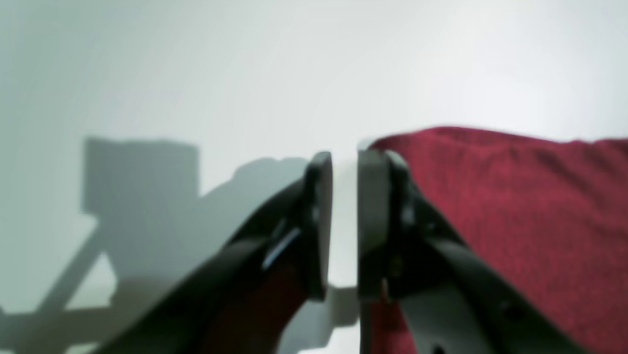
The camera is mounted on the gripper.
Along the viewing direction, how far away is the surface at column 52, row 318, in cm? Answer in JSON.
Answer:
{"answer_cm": 14.4}
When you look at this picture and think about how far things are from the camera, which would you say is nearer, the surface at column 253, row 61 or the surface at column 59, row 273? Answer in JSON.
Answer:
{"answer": "surface at column 59, row 273"}
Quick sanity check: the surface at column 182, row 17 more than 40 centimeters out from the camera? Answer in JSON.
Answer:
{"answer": false}
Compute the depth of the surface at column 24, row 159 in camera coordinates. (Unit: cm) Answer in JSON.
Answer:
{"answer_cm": 16.0}
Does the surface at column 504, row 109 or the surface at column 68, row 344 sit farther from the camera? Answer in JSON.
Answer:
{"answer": "surface at column 504, row 109"}
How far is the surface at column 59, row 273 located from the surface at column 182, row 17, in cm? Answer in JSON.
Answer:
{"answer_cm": 13.0}
